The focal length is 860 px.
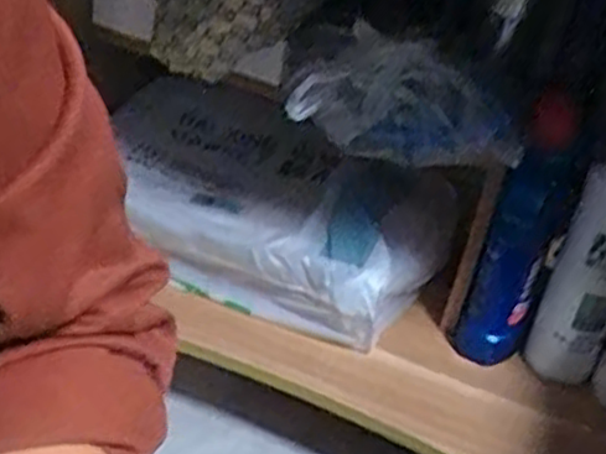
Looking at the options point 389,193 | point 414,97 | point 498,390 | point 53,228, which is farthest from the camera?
point 389,193

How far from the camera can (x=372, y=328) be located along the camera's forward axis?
2.819 ft

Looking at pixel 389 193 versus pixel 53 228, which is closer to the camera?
pixel 53 228

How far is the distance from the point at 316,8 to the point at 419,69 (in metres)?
0.120

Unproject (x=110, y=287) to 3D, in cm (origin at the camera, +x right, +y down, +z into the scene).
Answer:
(-6.8, 2.1, 30.7)

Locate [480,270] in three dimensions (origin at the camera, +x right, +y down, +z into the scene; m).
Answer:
(0.185, 0.045, 0.890)

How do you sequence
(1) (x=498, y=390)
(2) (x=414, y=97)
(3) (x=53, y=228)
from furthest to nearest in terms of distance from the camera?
1. (1) (x=498, y=390)
2. (2) (x=414, y=97)
3. (3) (x=53, y=228)

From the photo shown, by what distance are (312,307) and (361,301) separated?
53 mm

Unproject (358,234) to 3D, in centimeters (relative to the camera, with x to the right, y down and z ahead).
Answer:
(5.8, 0.8, 89.5)

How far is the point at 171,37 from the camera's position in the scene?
0.858 metres

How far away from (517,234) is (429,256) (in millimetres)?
147

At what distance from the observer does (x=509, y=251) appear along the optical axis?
85.2 centimetres

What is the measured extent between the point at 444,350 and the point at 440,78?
1.032ft

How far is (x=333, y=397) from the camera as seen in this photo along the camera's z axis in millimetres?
829

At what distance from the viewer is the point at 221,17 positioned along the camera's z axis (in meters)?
0.813

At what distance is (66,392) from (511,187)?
611 millimetres

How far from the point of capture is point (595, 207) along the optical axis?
2.543ft

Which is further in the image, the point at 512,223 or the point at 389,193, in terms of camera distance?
the point at 389,193

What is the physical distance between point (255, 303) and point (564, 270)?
1.045 ft

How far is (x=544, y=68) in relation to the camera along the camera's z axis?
86.6 cm

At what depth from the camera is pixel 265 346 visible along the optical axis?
2.908 feet

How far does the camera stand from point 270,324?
0.893m

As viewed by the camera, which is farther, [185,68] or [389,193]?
[389,193]
